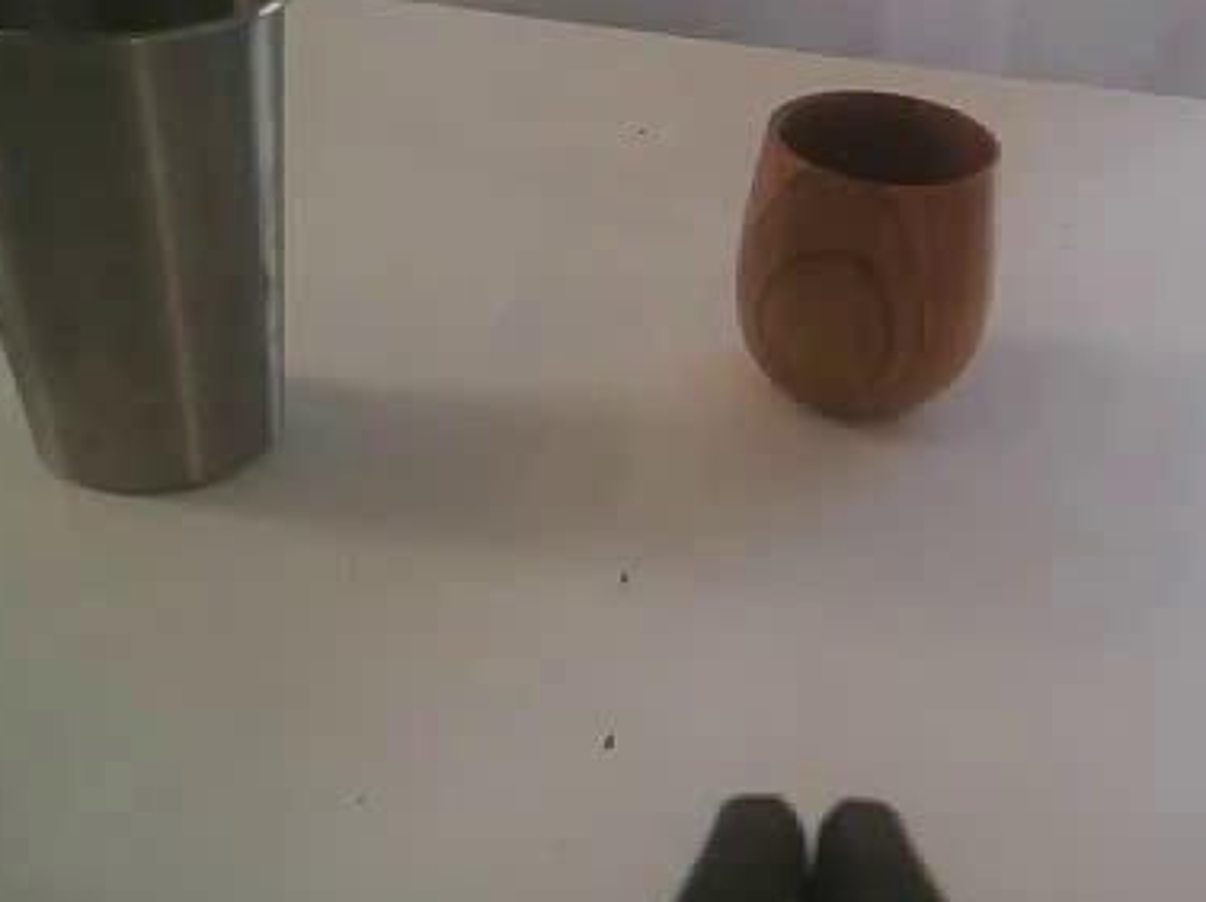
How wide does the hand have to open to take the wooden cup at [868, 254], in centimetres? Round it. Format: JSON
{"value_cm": 7}
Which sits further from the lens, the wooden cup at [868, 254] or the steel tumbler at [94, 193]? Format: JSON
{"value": "wooden cup"}
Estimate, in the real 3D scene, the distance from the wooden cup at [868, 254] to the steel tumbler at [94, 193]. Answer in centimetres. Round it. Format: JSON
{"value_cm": 19}
